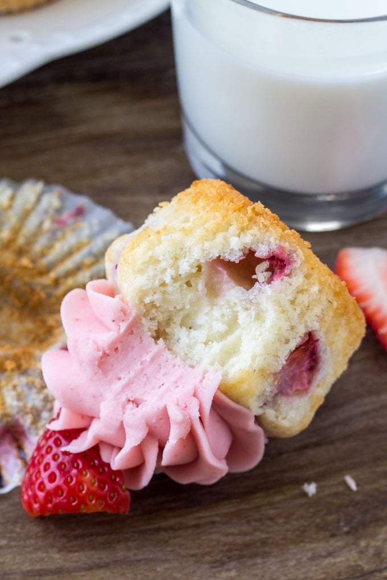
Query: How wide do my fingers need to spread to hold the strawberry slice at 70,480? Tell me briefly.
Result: 2.6 cm wide.
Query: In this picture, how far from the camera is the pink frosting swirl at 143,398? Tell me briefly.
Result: Depth: 25.7 cm.
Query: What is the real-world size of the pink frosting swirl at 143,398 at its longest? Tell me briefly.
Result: around 5.8 cm
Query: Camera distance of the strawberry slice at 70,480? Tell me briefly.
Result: About 26.5 cm.
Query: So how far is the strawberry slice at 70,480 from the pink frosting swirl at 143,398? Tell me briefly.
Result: roughly 2.8 cm
